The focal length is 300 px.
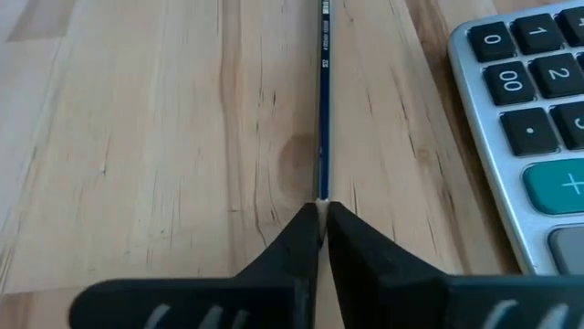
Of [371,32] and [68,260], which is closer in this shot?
[68,260]

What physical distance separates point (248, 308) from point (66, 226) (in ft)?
0.328

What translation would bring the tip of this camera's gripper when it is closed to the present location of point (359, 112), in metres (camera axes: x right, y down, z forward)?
(0.013, -0.038, 0.005)

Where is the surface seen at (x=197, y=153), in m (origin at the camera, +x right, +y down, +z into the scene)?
(-0.037, -0.004, 0.110)

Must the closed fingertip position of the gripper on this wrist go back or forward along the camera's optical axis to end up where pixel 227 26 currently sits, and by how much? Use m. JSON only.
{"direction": "forward", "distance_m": 0.024}

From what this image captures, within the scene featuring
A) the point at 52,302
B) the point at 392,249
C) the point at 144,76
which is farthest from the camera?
the point at 144,76

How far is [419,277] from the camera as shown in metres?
0.058

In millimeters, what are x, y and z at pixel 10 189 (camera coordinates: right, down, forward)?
(-105, 9, 107)

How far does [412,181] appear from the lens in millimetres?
104

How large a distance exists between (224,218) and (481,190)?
9.1 cm

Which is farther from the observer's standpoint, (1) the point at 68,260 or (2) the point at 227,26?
(2) the point at 227,26

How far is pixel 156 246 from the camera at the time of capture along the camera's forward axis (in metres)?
0.098

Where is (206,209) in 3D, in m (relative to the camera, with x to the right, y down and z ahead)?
(-0.032, 0.015, 0.102)

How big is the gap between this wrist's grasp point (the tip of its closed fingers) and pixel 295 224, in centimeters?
2.7

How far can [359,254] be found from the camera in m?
0.069

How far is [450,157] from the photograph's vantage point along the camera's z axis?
0.108 metres

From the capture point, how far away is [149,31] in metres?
0.134

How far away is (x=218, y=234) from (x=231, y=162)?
0.026 metres

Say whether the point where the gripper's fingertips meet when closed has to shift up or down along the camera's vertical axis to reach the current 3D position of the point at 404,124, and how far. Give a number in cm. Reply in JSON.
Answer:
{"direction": "up", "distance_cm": 3.4}

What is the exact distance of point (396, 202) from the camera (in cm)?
10.1

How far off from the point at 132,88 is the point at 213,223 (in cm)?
6.9

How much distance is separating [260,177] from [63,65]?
0.338 feet

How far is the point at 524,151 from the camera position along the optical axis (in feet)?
0.320

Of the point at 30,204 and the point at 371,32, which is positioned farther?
the point at 371,32

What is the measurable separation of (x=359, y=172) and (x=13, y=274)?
120 millimetres

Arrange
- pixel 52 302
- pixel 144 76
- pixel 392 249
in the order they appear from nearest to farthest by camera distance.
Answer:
pixel 392 249 < pixel 52 302 < pixel 144 76

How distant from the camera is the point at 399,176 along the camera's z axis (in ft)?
0.343
